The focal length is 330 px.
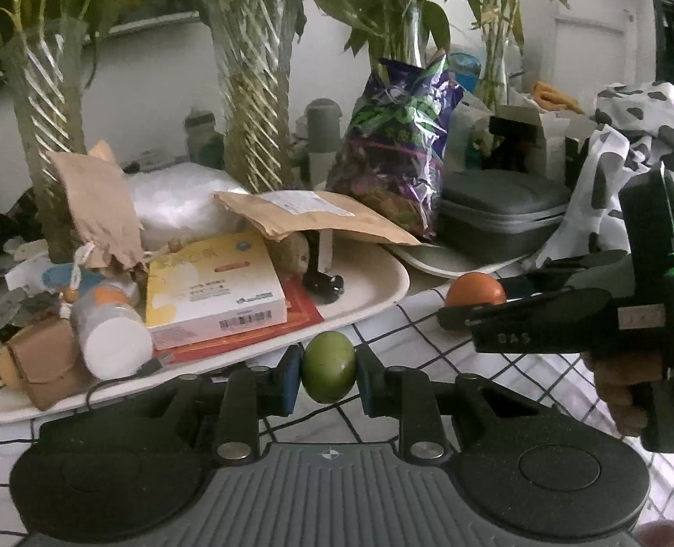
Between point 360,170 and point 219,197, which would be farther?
point 360,170

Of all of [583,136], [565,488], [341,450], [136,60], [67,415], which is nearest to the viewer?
[565,488]

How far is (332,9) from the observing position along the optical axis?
258 millimetres

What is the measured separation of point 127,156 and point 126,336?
68.5cm

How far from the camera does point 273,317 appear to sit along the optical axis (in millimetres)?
246

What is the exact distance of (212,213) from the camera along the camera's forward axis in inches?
11.27

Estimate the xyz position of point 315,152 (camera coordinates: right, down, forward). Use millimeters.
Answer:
(-45, -252, 648)

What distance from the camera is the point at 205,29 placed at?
0.590 meters

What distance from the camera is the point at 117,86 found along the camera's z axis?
1.838ft

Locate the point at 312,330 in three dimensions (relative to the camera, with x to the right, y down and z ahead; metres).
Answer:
(-0.018, 0.042, 0.237)

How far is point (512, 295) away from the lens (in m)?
0.245

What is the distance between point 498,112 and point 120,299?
1.947 ft

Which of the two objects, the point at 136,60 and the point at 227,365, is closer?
the point at 227,365

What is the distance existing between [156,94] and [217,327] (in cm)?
70.7

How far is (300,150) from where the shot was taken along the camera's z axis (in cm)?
66.2

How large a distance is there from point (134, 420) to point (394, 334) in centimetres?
21.6

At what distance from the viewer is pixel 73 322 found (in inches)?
6.67

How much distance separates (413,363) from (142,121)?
2.613 feet

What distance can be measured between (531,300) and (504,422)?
4.92 inches

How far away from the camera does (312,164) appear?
65.3cm

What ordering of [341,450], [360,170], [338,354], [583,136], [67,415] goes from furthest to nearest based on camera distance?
[583,136] → [360,170] → [67,415] → [338,354] → [341,450]

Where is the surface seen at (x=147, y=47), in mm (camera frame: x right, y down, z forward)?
(-454, -551, 547)
